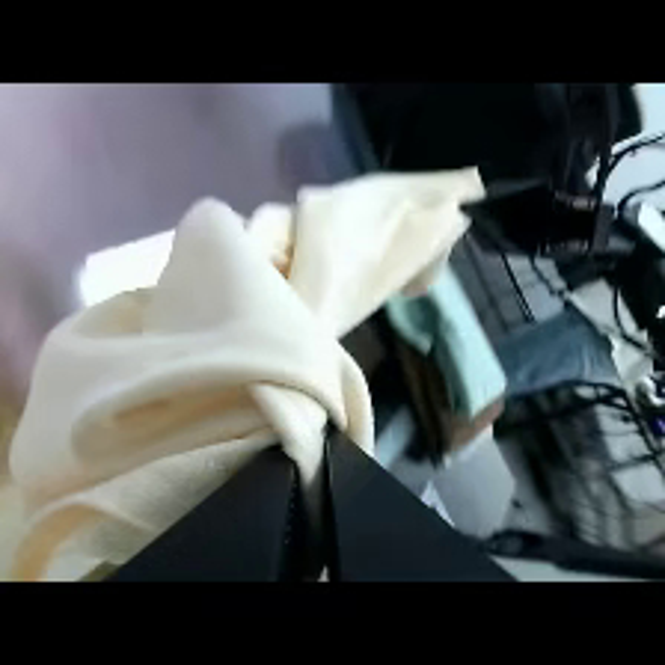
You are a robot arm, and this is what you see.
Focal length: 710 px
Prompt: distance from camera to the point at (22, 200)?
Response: about 55.4 centimetres

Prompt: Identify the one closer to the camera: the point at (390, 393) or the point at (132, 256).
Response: the point at (132, 256)

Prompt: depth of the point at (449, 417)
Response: about 103.6 centimetres

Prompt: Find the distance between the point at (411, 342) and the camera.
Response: about 102.0 centimetres

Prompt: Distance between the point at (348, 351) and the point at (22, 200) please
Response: about 49.3 centimetres

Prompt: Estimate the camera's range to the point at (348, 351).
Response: about 94.4 centimetres

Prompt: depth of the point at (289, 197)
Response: about 93.0 centimetres

